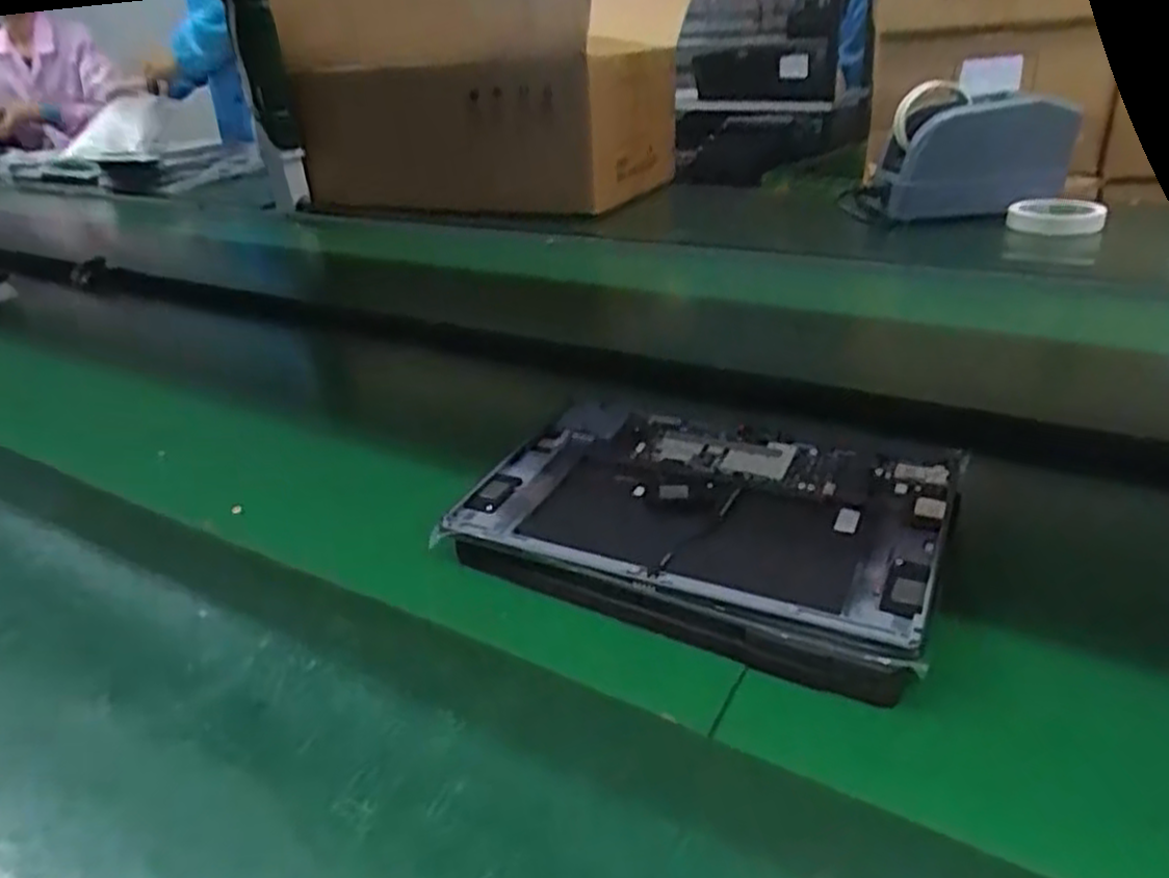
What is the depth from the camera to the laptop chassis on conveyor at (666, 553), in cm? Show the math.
Edge pixels: (447, 513), (932, 616)
Physical size parallel to the image plane ≈ 27.9 cm
Size in pixels = √((932 − 447)² + (616 − 513)²) = 496 px
Focal length ≈ 810 px
Depth = focal length × physical size / size in pixels = 810 × 27.9 / 496 = 45.6 cm
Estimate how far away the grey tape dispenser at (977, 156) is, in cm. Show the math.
Edge pixels: (877, 167), (1073, 150)
Physical size parallel to the image plane ≈ 23.0 cm
Size in pixels = √((1073 − 877)² + (167 − 150)²) = 197 px
Depth = focal length × physical size / size in pixels = 810 × 23.0 / 197 = 94.6 cm
